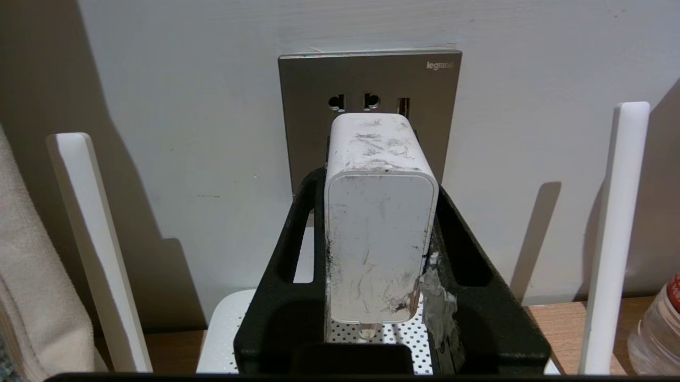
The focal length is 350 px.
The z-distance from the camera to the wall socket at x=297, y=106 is 6.8 inches.
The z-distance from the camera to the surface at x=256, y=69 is 6.7 inches.
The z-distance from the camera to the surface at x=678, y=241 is 10.0 inches.
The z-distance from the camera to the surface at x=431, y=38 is 6.7 inches.
